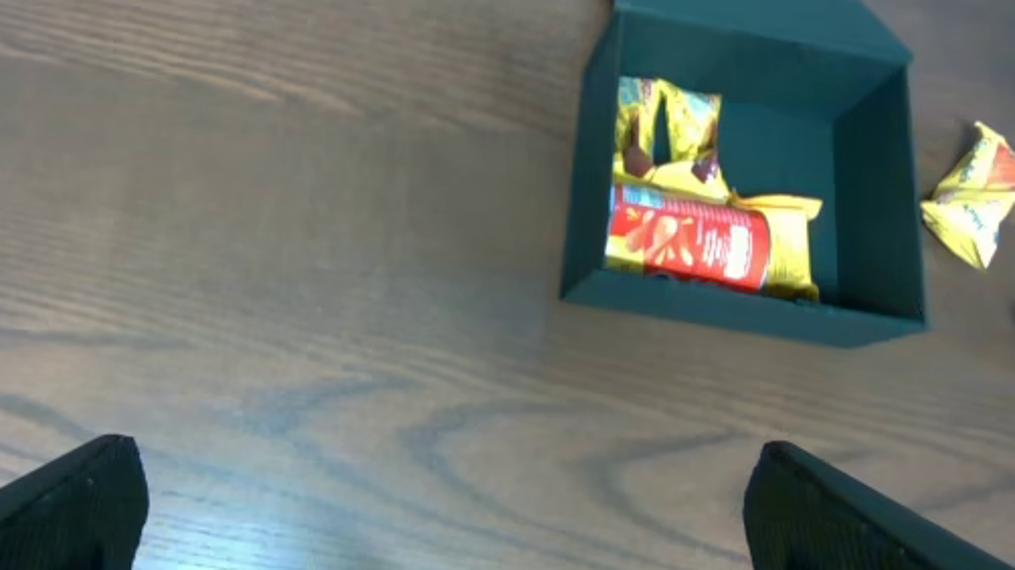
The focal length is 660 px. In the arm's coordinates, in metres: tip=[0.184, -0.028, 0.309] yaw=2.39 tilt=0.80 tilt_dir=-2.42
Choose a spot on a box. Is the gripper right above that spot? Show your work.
Box: at (741, 21)
Spot straight below the gripper: (387, 475)
Offset right in the image ≈ 0.220 m
Offset up in the image ≈ 0.281 m
Image right, in the arm's axes = (cos(yaw), sin(yaw)) = (cos(2.39), sin(2.39)) = (-0.731, 0.683)
Image up, in the arm's axes = (-sin(yaw), cos(yaw)) = (-0.683, -0.731)
Move = offset right × image right + offset up × image up = 0.220 × (-0.731, 0.683) + 0.281 × (-0.683, -0.731) = (-0.353, -0.055) m
Target = tip + move = (0.184, -0.028) + (-0.353, -0.055) = (-0.169, -0.083) m
Length of the move = √((-0.353)² + (-0.055)²) = 0.357 m
Lined up (within 0.02 m)? 0.357 ≥ 0.02, so no
